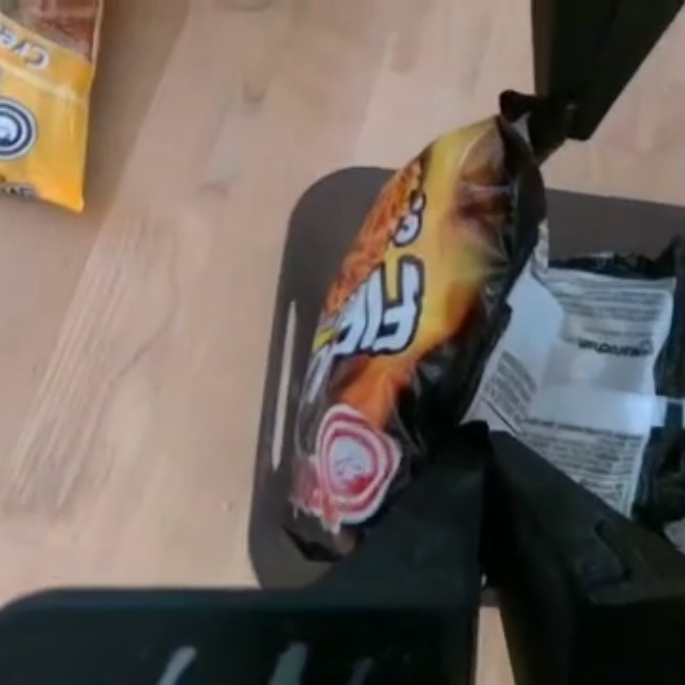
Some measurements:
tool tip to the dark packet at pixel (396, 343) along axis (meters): 0.010
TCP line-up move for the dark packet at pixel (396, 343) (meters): 0.016 left and 0.018 up
